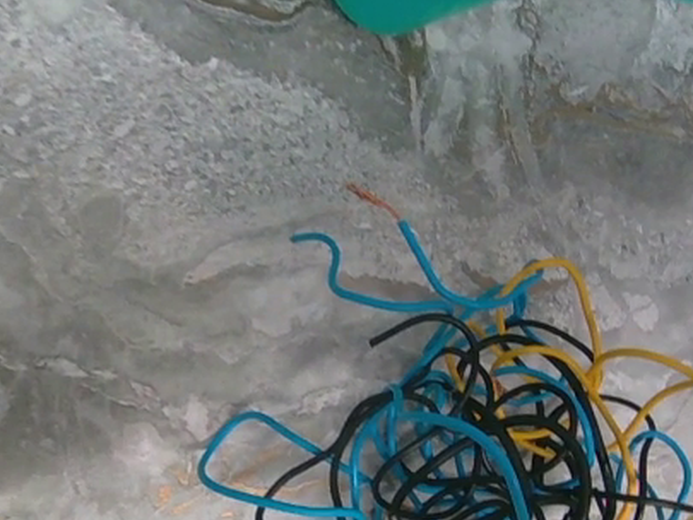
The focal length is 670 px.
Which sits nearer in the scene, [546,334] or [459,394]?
[459,394]

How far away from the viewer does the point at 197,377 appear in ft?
0.529

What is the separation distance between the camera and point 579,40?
0.230 m

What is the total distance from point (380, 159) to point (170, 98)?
0.059 meters

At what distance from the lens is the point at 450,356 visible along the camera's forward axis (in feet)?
0.615

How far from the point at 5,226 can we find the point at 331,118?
3.44 inches

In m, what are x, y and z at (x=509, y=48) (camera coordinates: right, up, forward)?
(0.051, 0.067, 0.217)

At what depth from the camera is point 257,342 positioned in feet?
0.554

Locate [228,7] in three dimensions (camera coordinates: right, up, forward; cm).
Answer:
(-3.1, 6.6, 18.0)

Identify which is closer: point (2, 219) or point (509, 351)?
point (2, 219)

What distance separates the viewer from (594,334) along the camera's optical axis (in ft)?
0.692

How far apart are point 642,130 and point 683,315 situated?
2.58 inches

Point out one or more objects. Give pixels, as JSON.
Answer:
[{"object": "cables", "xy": [493, 474]}]

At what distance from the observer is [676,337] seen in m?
0.230

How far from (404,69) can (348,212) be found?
48 mm

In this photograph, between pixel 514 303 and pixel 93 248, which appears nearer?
pixel 93 248

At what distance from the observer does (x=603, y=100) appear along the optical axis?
23.1 centimetres

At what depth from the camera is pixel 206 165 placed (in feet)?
0.560
